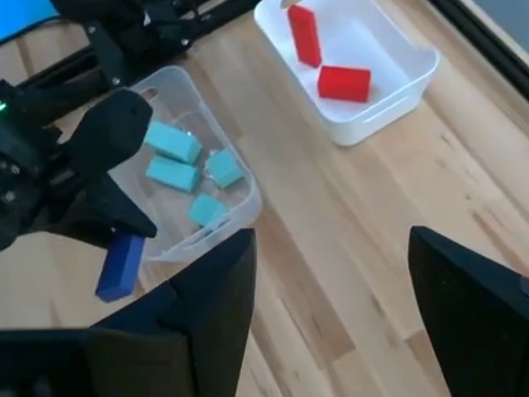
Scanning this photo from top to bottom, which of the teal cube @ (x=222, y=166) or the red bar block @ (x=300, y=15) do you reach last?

the teal cube

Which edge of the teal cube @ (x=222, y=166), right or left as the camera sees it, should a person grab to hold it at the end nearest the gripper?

right

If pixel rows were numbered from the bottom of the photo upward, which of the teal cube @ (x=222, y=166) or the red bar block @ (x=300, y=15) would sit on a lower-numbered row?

the teal cube

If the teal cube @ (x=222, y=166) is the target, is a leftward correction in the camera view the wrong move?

no

